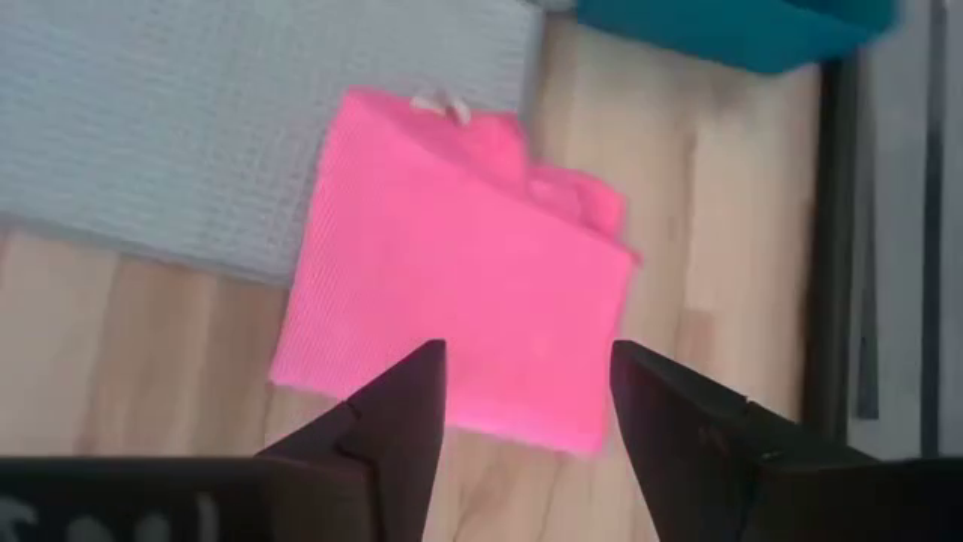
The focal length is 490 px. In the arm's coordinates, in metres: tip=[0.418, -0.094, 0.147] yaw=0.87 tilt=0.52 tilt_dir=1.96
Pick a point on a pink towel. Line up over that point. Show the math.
Pink towel: at (458, 325)
Spot straight below the gripper: (428, 337)
Offset right in the image: about 0.015 m
Offset up in the image: about 0.006 m
Image right, in the arm's axes = (cos(yaw), sin(yaw)) = (cos(0.87), sin(0.87)) = (0.645, 0.764)
Image up, in the arm's axes = (-sin(yaw), cos(yaw)) = (-0.764, 0.645)
Move = offset right * image right + offset up * image up = 0.015 * (0.645, 0.764) + 0.006 * (-0.764, 0.645) = (0.005, 0.015) m
Target = tip + move = (0.418, -0.094) + (0.005, 0.015) = (0.423, -0.079) m
Length of the move = sqrt(0.005^2 + 0.015^2) = 0.016 m
Lined up before the move (within 0.02 m)? 0.016 < 0.02, so yes
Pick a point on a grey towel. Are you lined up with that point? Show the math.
Grey towel: at (258, 122)
Spot straight below the gripper: (428, 337)
Offset right in the image: about -0.089 m
Offset up in the image: about 0.108 m
Image right, in the arm's axes = (cos(yaw), sin(yaw)) = (cos(0.87), sin(0.87)) = (0.645, 0.764)
Image up, in the arm's axes = (-sin(yaw), cos(yaw)) = (-0.764, 0.645)
Move = offset right * image right + offset up * image up = -0.089 * (0.645, 0.764) + 0.108 * (-0.764, 0.645) = (-0.140, 0.002) m
Target = tip + move = (0.418, -0.094) + (-0.140, 0.002) = (0.278, -0.092) m
Length of the move = sqrt((-0.140)^2 + 0.002^2) = 0.140 m
Lined up (within 0.02 m)? 0.140 >= 0.02, so no
